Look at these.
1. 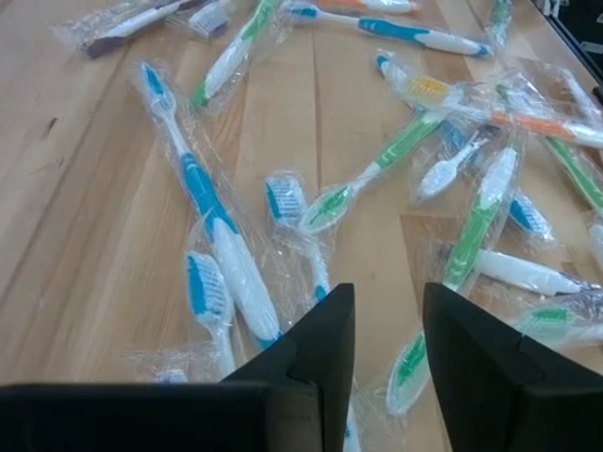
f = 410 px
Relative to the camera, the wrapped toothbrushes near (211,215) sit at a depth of 7.2 inches.
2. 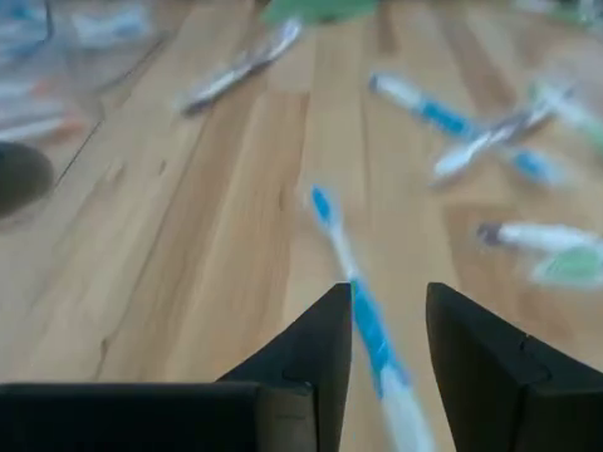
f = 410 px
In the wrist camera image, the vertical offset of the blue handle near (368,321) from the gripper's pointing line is 1.9 inches down.
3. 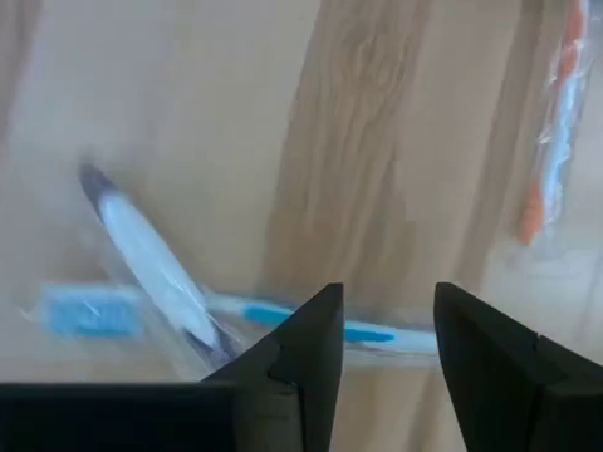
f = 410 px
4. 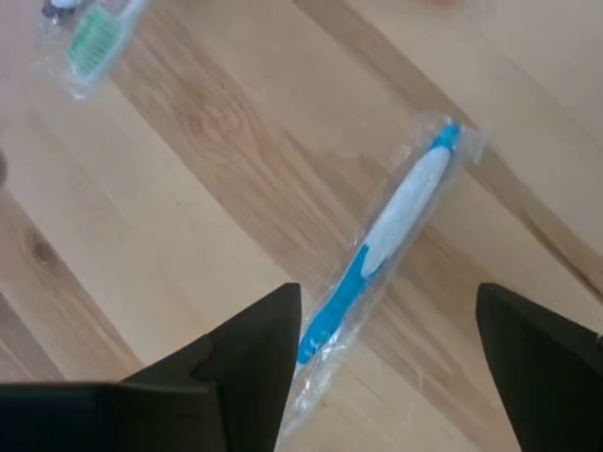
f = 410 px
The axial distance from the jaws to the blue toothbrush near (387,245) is 2.4 inches.
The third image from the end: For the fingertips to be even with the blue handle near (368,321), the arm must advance 2.5 inches.
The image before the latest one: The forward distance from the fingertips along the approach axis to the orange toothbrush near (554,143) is 4.3 inches.
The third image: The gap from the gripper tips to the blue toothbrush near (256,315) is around 2.9 inches.
